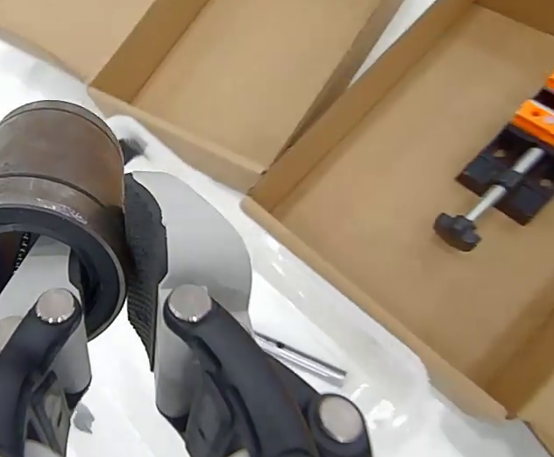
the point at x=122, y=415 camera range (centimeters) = 36
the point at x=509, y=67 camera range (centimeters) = 42
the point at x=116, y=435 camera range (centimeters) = 35
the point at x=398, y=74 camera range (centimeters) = 42
